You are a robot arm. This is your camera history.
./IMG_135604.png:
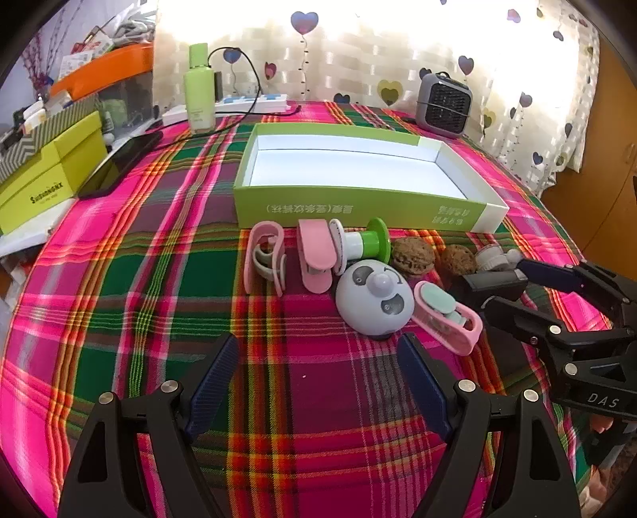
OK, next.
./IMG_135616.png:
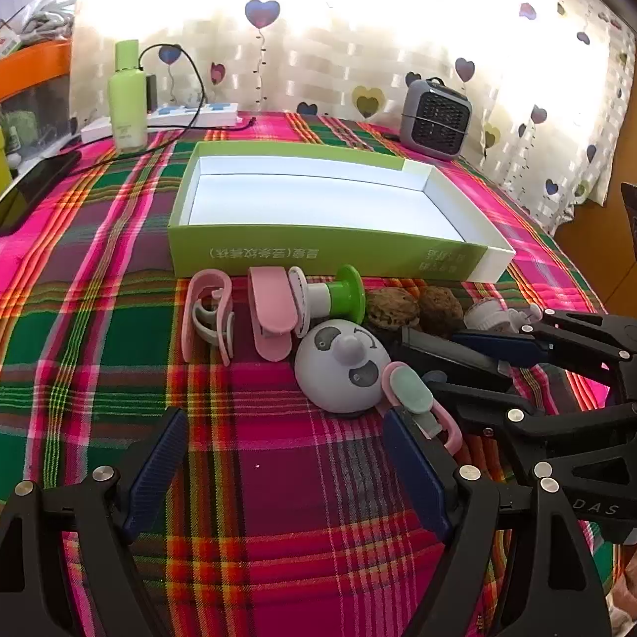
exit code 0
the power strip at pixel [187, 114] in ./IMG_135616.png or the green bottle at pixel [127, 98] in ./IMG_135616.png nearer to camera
The green bottle is the nearer one.
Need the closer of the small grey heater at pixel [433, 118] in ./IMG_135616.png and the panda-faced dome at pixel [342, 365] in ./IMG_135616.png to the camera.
Pretty sure it's the panda-faced dome.
